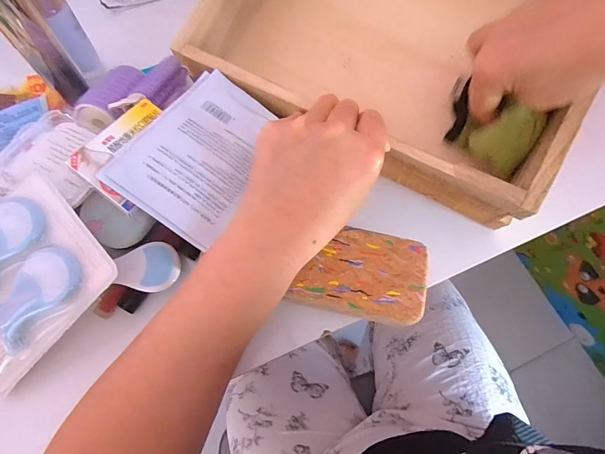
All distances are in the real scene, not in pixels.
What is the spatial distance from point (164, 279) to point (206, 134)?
0.119 metres

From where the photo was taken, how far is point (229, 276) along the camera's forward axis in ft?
0.662

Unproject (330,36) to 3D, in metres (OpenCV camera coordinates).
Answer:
(0.028, -0.196, 0.353)

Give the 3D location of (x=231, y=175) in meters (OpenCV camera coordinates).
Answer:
(-0.055, -0.039, 0.260)

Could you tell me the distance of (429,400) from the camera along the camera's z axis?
46.0 cm

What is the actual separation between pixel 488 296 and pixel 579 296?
27.1 cm

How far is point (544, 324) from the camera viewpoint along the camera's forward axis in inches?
41.14

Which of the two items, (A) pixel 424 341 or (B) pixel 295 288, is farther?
(A) pixel 424 341

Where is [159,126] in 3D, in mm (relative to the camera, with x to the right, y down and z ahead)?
(-112, -78, 259)

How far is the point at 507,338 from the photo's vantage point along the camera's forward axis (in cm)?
111.6

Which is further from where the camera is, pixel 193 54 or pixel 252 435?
pixel 252 435

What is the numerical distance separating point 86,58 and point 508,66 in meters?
0.372

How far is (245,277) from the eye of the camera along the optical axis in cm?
20.4

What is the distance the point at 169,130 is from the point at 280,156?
0.348ft

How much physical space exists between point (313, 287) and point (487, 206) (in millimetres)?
149

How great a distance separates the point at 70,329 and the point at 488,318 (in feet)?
3.984

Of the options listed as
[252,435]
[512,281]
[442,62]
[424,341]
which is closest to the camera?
[442,62]

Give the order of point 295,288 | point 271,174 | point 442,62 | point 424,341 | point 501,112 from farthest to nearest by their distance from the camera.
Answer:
point 424,341 > point 442,62 > point 501,112 > point 295,288 > point 271,174

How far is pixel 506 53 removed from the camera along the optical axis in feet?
0.726

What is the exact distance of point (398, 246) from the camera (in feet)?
0.836

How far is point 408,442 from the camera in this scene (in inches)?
14.32

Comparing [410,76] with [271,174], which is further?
[410,76]

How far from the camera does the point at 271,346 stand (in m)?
0.314
